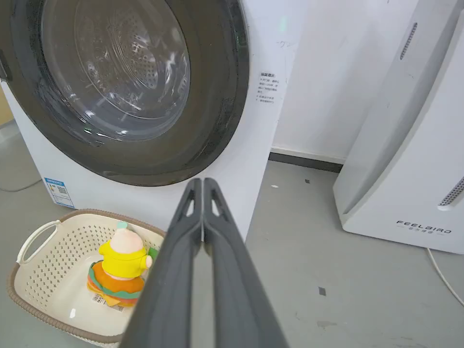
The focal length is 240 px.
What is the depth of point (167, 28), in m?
0.383
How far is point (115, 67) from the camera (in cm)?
47.0
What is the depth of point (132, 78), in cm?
47.3
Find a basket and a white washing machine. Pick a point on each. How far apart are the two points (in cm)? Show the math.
Basket: at (47, 289), depth ≈ 53.0 cm
White washing machine: at (144, 80), depth ≈ 46.8 cm
Difference across the image ≈ 50.6 cm
Depth difference = 53.0 - 46.8 = 6.2 cm
Straight-line distance = √(difference across the image² + depth difference²) = √(50.6² + 6.2²) = 51.0 cm
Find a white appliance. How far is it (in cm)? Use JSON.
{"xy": [421, 189], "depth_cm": 56.6}
